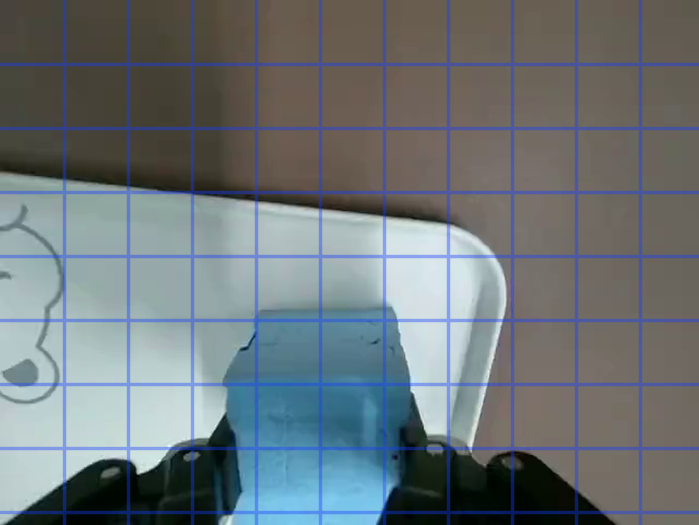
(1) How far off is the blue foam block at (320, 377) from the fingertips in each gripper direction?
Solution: 1 mm to the left, then 23 mm up, then 25 mm back
